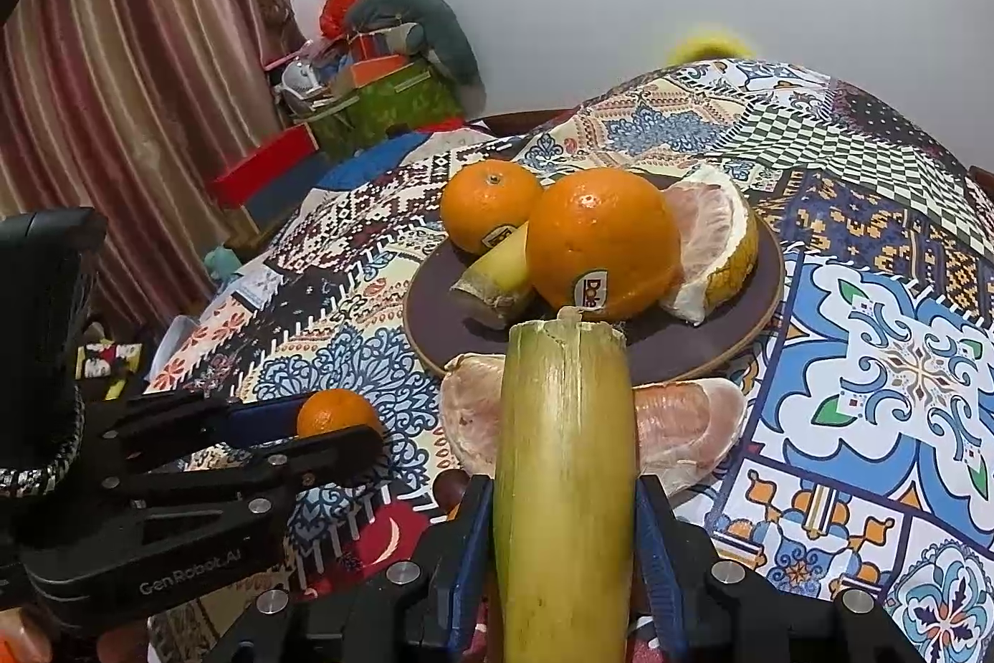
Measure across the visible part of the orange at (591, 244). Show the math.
True size ≈ 6.1 cm
Endpoints: (526, 244), (680, 244)
Apparent size = 680 − 526 = 154 px
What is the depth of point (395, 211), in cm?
31.2
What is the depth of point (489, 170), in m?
0.228
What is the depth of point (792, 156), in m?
0.303
